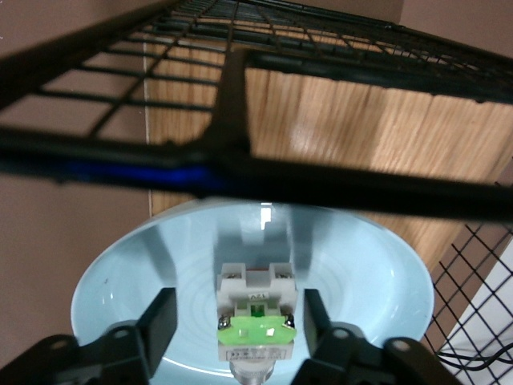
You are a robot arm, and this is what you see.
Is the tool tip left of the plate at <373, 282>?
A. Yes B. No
A
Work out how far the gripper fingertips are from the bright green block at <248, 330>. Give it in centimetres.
2.3 cm
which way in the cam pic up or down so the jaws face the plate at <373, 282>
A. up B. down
A
